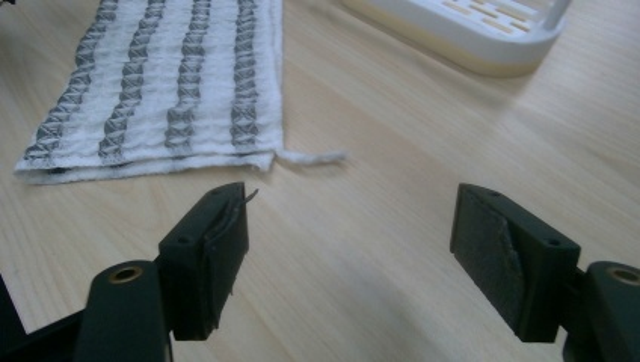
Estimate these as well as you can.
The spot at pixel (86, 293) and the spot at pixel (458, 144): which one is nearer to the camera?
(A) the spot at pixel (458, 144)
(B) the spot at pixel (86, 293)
(B)
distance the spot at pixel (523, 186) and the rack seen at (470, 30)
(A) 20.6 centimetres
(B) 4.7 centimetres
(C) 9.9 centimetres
(C)
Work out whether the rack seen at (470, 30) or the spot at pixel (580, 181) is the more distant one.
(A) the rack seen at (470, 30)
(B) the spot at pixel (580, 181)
(A)
